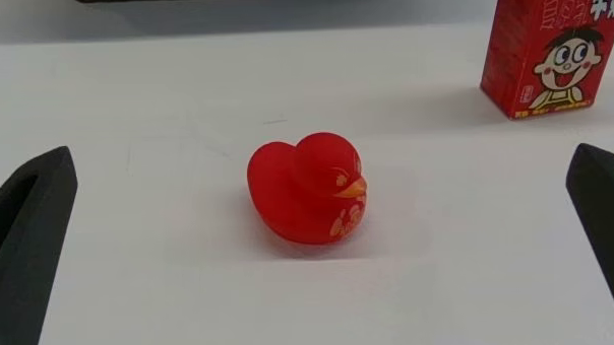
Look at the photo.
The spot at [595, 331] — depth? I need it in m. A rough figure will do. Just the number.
0.23
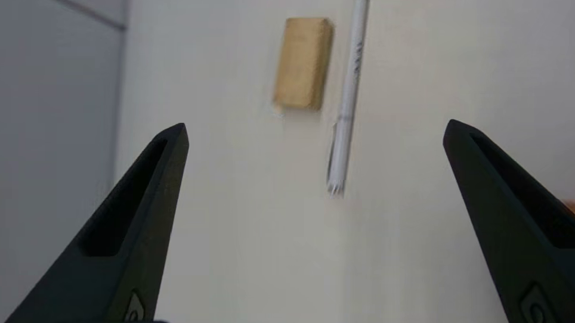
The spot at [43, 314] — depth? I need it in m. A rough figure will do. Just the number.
0.06
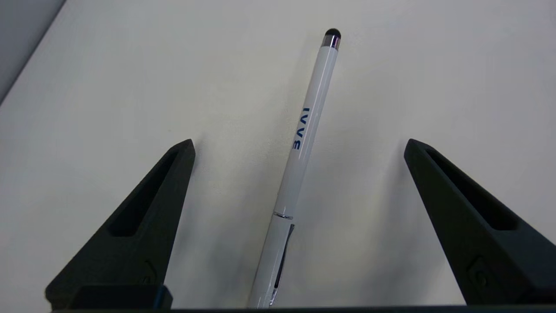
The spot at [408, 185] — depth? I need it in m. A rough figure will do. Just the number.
0.14
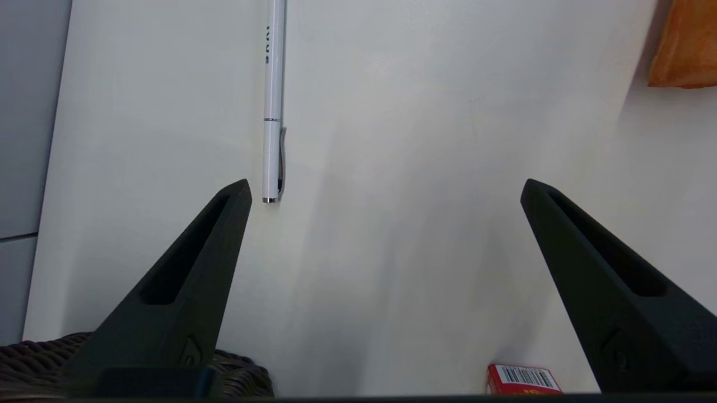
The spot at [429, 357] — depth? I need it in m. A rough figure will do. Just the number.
0.21
